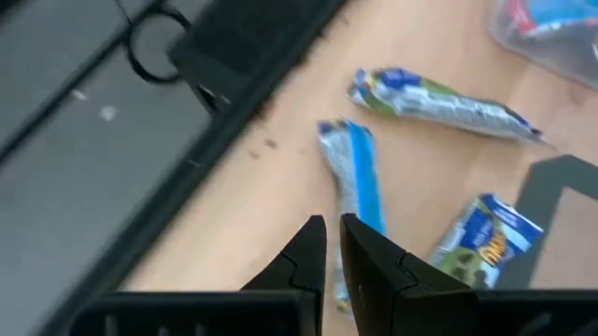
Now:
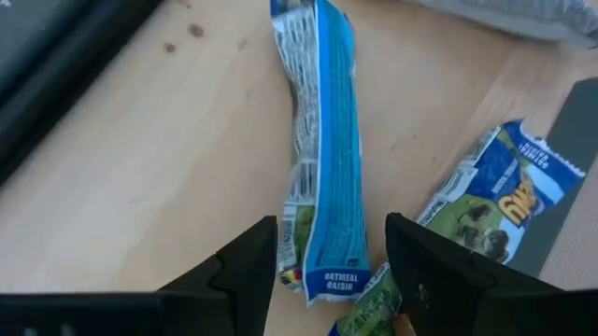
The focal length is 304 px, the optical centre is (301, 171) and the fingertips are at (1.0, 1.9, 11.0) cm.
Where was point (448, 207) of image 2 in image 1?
[448, 256]
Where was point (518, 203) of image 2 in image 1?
[492, 251]
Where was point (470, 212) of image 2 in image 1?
[460, 258]
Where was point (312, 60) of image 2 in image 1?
[348, 163]
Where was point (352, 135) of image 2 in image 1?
[379, 210]
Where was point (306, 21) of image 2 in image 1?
[342, 139]
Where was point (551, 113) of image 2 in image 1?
[516, 187]
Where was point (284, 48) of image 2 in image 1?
[330, 155]
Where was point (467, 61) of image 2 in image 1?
[452, 154]
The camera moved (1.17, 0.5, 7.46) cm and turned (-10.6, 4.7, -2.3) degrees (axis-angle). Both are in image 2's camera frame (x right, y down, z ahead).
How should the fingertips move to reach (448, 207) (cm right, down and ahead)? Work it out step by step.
Match in image 1: (448, 256)
Lens distortion: small
Corrected for the turn = (448, 256) rotated by (10.6, -4.7, 2.3) degrees = (412, 201)
Parallax in x = 412 - 448 = -36 px
Pixels from centre = 412 - 301 = 111 px
Depth = (focal length × move right - pixels from centre × move ahead) / parallax = (304 × 1.17 - 111 × 7.46) / (-36) = (355.68 - 828.06) / (-36) = -472.38 / (-36) = 13.1 cm
Right of the camera = (x - centre x) × depth / focal length = (448 - 301) × 13.1 / 304 = 6.3 cm
Down from the camera = (y - centre y) × depth / focal length = (207 - 171) × 13.1 / 304 = 1.6 cm
From the fingertips = (right, down, depth) - fingertips = (6.3, 1.6, 13.1) - (1.0, 1.9, 11.0) = (5.3, -0.3, 2.1) cm
Would closing now pinch that exact spot? no
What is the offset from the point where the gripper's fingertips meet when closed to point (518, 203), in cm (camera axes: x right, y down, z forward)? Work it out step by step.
Match in image 1: (492, 251)
Lens distortion: small
Corrected for the turn = (492, 251) rotated by (10.6, -4.7, 2.3) degrees = (452, 197)
Parallax in x = 452 - 518 = -66 px
Pixels from centre = 452 - 301 = 151 px
Depth = (focal length × move right - pixels from centre × move ahead) / parallax = (304 × 1.17 - 151 × 7.46) / (-66) = (355.68 - 1126.46) / (-66) = -770.78 / (-66) = 11.7 cm
Right of the camera ≈ 8.5 cm
Down from the camera ≈ 1.2 cm
From the fingertips = (right, down, depth) - fingertips = (8.5, 1.2, 11.7) - (1.0, 1.9, 11.0) = (7.5, -0.7, 0.7) cm
Would closing now pinch that exact spot? no
